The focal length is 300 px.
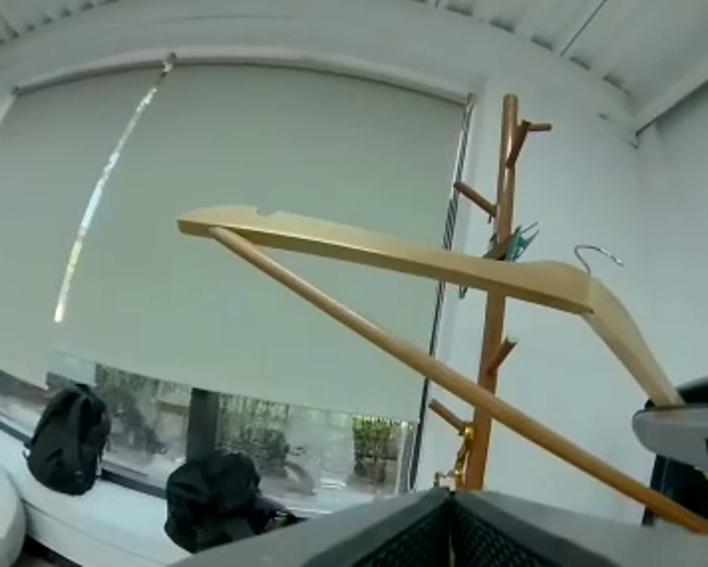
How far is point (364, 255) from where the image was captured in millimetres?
149

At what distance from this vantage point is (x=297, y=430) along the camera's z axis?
1231 millimetres

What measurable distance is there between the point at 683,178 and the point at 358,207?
160.9 cm

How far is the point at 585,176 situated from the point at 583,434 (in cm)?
121.2

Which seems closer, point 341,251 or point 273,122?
point 341,251

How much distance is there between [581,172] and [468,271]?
153.0 centimetres

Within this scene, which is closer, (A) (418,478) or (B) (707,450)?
(B) (707,450)

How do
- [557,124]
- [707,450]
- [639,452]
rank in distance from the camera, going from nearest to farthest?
[707,450] → [639,452] → [557,124]

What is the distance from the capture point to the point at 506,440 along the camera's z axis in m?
0.865

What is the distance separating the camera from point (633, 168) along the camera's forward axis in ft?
3.926

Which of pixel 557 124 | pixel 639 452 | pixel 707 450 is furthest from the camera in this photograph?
pixel 557 124

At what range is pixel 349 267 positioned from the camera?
49.17 inches

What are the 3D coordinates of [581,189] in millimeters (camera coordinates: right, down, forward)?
(1014, -489, 1138)

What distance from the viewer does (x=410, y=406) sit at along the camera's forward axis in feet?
3.618

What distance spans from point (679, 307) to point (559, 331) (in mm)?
649

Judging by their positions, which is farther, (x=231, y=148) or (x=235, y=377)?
(x=231, y=148)

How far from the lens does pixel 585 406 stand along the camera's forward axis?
879mm

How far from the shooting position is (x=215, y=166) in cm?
139.2

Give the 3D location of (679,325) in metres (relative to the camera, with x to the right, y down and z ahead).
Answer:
(1.393, 0.115, 0.818)

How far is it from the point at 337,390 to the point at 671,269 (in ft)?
5.346

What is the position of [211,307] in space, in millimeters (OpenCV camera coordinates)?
(-575, 82, 1221)

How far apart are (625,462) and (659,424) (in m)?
1.377

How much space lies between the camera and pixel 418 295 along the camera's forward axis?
1.218m
